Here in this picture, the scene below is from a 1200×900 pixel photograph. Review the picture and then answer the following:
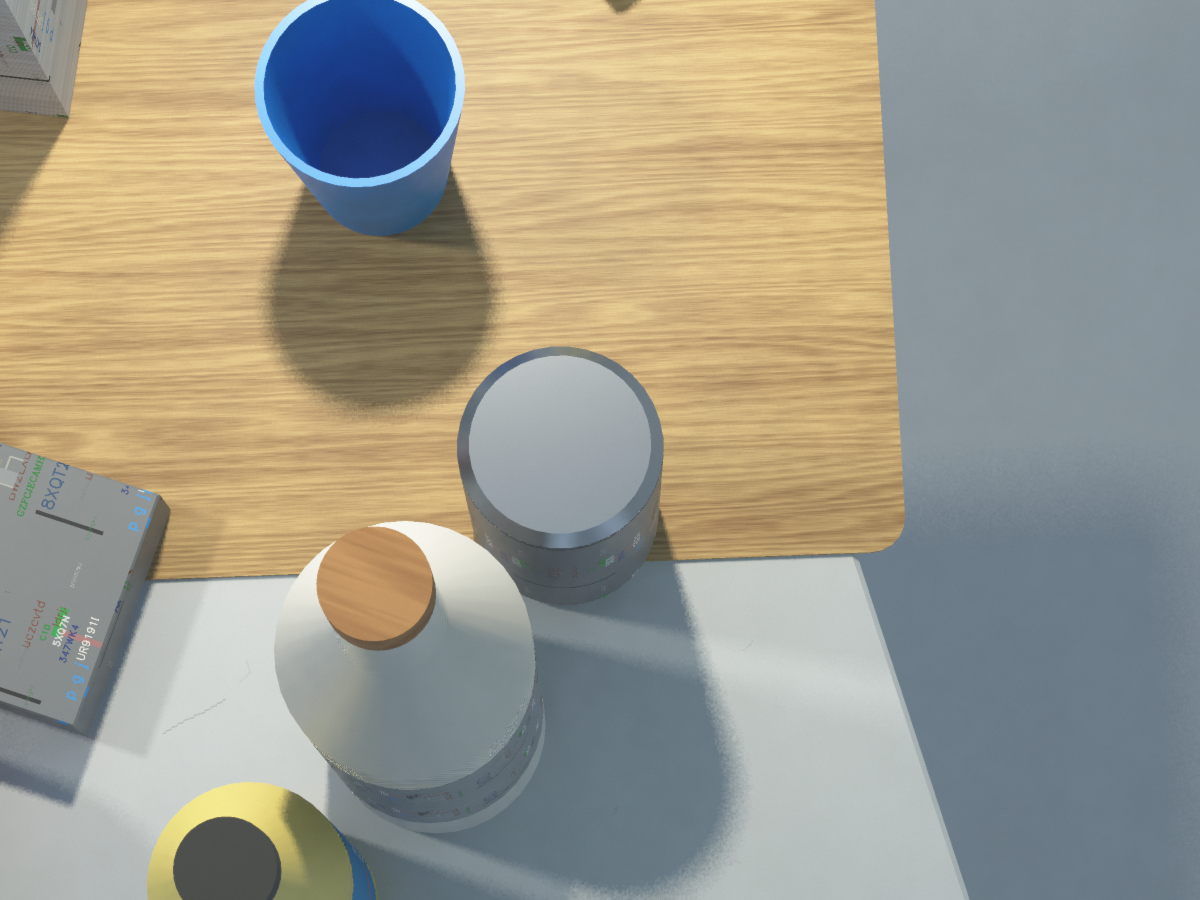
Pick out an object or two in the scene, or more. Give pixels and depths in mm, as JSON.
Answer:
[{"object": "can", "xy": [562, 472], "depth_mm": 994}, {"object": "cup", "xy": [364, 107], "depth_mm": 1138}]

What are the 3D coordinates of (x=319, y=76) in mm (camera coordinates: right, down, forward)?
(-98, -131, 1098)

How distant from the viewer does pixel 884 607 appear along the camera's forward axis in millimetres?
2053

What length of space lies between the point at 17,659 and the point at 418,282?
0.197 m

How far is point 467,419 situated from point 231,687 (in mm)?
166

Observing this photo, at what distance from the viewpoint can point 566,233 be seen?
1.137 metres

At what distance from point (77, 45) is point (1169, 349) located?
1105 mm

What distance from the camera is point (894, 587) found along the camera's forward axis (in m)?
2.055

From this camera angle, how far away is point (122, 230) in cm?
113.7

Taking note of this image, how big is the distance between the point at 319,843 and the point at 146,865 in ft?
0.529

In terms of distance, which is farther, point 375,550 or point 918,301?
point 918,301

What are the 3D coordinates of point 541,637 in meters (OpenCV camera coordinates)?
(-0.021, 0.066, 1.108)

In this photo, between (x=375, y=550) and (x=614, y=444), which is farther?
(x=614, y=444)

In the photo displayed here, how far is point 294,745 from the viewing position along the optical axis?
1100 mm

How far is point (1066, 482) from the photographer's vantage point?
2069 mm

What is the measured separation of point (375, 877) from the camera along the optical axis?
109.0 centimetres

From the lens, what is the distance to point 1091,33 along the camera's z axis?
213.4cm

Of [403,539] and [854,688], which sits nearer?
[403,539]
